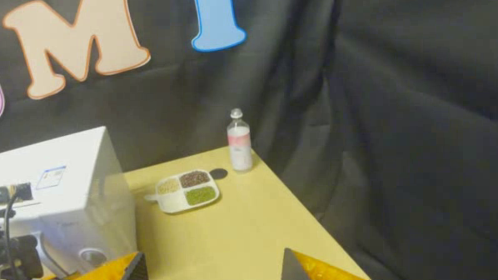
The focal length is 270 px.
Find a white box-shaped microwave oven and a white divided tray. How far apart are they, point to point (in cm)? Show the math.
White box-shaped microwave oven: pixel (78, 212), depth ≈ 33.0 cm
White divided tray: pixel (174, 196), depth ≈ 69.0 cm
Offset across the image ≈ 9.8 cm
Depth offset = 69.0 - 33.0 = 36.0 cm
Straight-line distance = √(offset across the image² + depth offset²) = √(9.8² + 36.0²) = 37.3 cm
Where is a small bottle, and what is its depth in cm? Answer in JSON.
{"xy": [241, 157], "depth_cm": 72.7}
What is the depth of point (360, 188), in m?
0.86
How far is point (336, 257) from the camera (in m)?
0.42
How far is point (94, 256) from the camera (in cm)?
37.1
